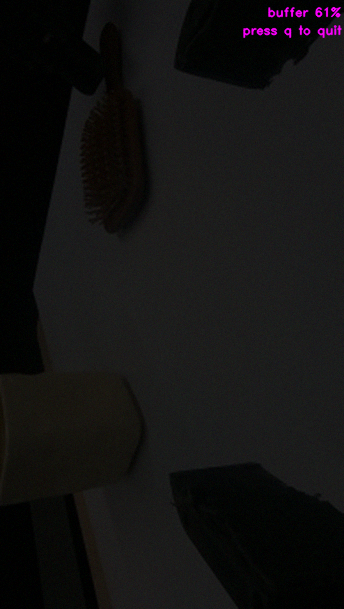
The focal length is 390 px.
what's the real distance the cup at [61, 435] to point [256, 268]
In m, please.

0.186 meters

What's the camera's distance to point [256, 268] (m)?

0.223 meters

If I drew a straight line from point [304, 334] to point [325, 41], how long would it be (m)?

0.145 meters

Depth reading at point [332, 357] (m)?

0.177 meters

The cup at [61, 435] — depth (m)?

0.284 meters

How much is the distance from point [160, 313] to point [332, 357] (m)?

0.162 meters

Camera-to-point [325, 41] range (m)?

0.192 meters

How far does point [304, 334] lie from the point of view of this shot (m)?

0.191 meters

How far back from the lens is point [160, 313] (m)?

0.315 meters

